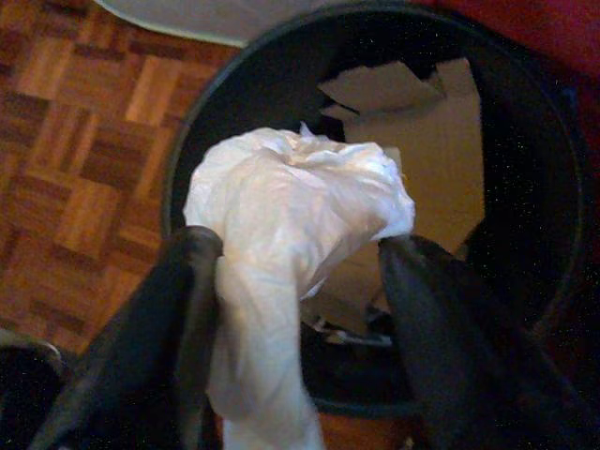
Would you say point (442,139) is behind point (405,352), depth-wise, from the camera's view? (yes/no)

yes

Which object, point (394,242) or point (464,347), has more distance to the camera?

It's point (394,242).

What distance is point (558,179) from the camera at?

The camera is 255 mm from point (558,179).

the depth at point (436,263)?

Point (436,263) sits about 78 mm away.

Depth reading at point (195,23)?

Close to 607 mm.

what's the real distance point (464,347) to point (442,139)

Somewhere around 310 mm.

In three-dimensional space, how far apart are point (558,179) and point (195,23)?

About 572 mm apart.

